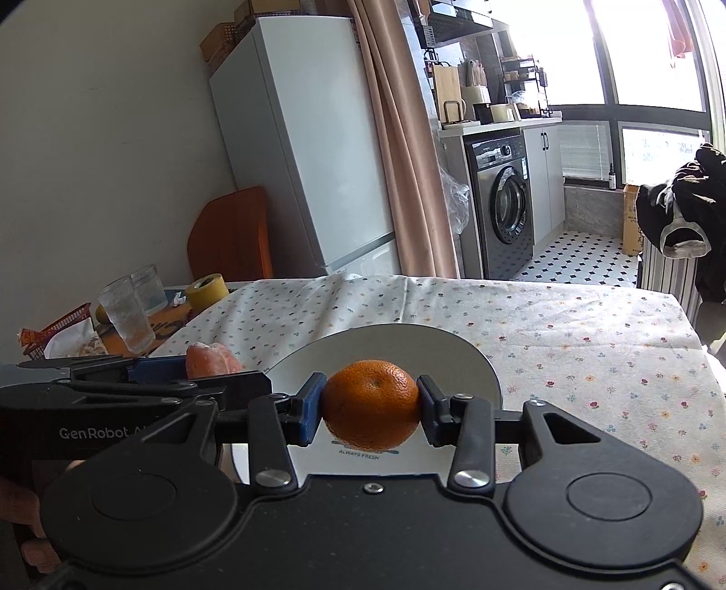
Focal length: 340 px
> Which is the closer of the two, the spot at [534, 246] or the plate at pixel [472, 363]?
plate at pixel [472, 363]
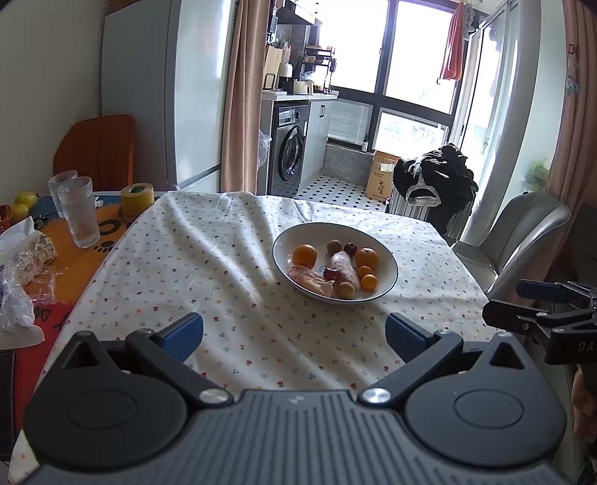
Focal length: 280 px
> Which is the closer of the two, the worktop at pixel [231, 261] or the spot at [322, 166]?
worktop at pixel [231, 261]
